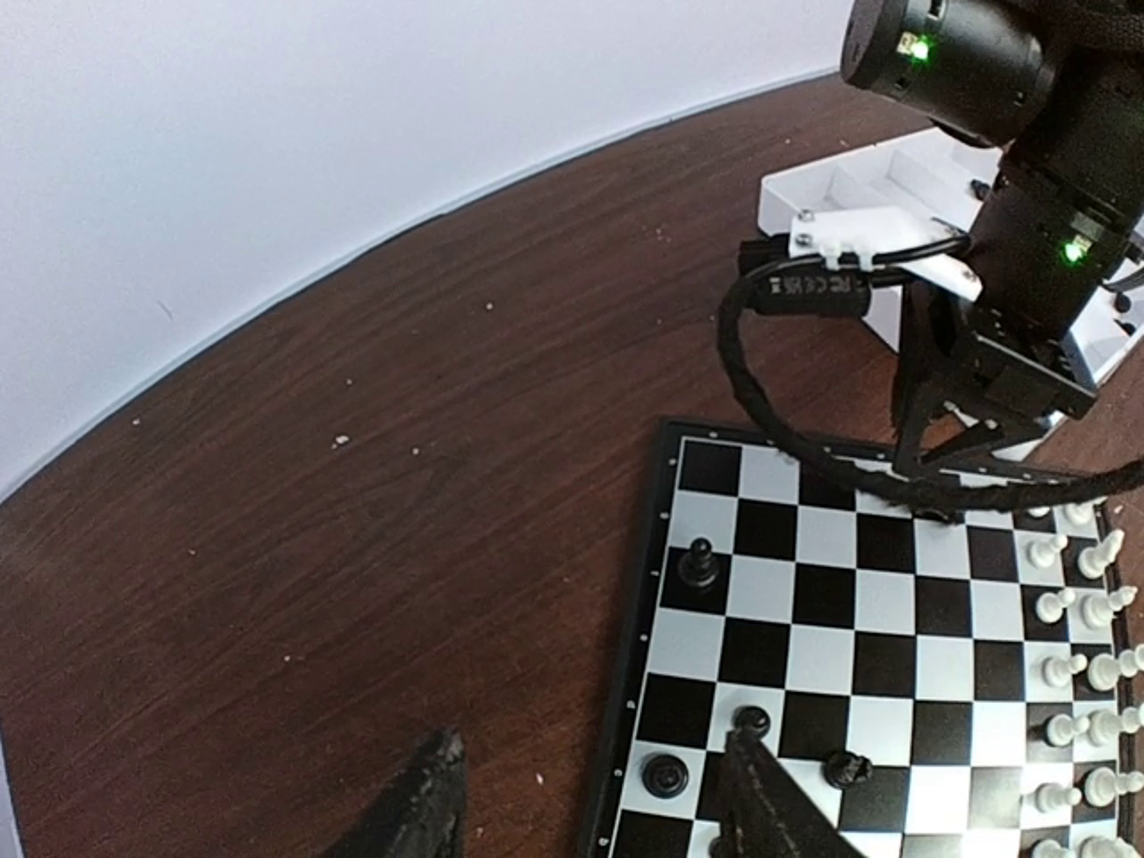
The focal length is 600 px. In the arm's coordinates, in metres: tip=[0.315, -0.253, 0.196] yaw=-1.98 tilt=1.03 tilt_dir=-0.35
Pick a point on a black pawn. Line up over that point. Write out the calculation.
Black pawn: at (665, 773)
Where the gripper would land: (631, 790)
Error right in the picture ≈ 0.015 m
Error up in the picture ≈ 0.008 m
Picture right, in the arm's axes = (cos(yaw), sin(yaw)) = (cos(-1.98), sin(-1.98)) = (-0.398, -0.917)
Picture up, in the arm's axes = (-sin(yaw), cos(yaw)) = (0.917, -0.398)
Move = error right × picture right + error up × picture up = 0.015 × (-0.398, -0.917) + 0.008 × (0.917, -0.398) = (0.001, -0.017) m
Goal = tip + move = (0.315, -0.253) + (0.001, -0.017) = (0.316, -0.270) m
Length of the move = √(0.001² + (-0.017)²) = 0.017 m
Already lined up (within 0.02 m)? 0.017 < 0.02, so yes
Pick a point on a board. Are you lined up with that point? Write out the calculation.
Board: at (880, 626)
Where the gripper would land: (631, 790)
Error right in the picture ≈ 0.121 m
Error up in the picture ≈ 0.066 m
Picture right, in the arm's axes = (cos(yaw), sin(yaw)) = (cos(-1.98), sin(-1.98)) = (-0.398, -0.917)
Picture up, in the arm's axes = (-sin(yaw), cos(yaw)) = (0.917, -0.398)
Move = error right × picture right + error up × picture up = 0.121 × (-0.398, -0.917) + 0.066 × (0.917, -0.398) = (0.012, -0.137) m
Goal = tip + move = (0.315, -0.253) + (0.012, -0.137) = (0.327, -0.390) m
Length of the move = √(0.012² + (-0.137)²) = 0.138 m
Lined up (within 0.02 m)? 0.138 ≥ 0.02, so no
